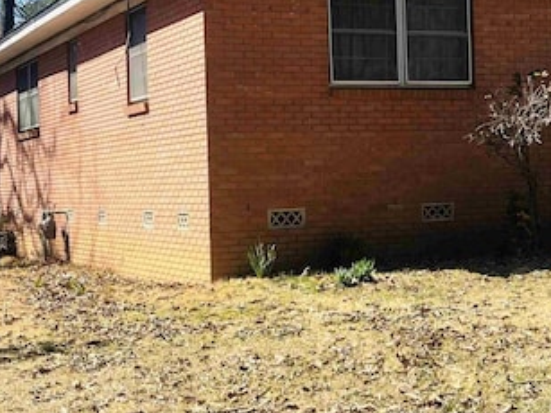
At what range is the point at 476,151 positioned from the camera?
40.1 ft

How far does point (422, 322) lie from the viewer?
841 cm

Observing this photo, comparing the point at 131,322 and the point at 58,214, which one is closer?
the point at 131,322

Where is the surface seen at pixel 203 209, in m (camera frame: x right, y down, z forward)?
(-0.77, 0.03, 11.17)

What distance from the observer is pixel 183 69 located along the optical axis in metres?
11.6

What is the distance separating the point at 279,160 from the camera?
11.3m

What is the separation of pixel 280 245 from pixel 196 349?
118 inches

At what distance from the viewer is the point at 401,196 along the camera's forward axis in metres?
11.9

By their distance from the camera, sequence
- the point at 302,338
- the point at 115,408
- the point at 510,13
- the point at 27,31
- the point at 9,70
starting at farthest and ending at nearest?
the point at 9,70
the point at 27,31
the point at 510,13
the point at 302,338
the point at 115,408

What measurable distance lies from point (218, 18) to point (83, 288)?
13.5 feet

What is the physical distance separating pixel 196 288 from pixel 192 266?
1.80 feet

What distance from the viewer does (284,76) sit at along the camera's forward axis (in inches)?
446

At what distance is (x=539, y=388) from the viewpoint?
6.47 metres

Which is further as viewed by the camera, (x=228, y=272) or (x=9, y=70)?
(x=9, y=70)

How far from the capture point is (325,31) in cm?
1148

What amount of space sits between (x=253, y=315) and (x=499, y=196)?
423cm

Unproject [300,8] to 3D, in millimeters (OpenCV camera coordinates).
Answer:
(278, -2200, 11353)

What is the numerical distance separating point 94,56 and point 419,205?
225 inches

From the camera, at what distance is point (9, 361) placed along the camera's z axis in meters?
9.00

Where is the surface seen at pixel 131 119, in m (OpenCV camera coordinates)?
(-1.87, -1.14, 13.56)

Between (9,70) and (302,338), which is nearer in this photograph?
(302,338)

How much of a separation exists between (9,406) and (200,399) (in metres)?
1.40

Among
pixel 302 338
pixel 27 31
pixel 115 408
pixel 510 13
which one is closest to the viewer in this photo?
pixel 115 408
